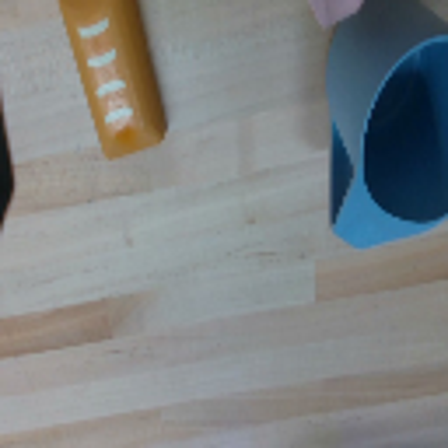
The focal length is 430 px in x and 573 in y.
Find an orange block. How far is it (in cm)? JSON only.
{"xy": [113, 71], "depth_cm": 29.1}
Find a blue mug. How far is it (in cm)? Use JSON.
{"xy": [393, 148], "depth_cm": 30.6}
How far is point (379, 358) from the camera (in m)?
0.422
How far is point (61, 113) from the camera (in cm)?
32.8
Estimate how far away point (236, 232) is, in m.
0.368
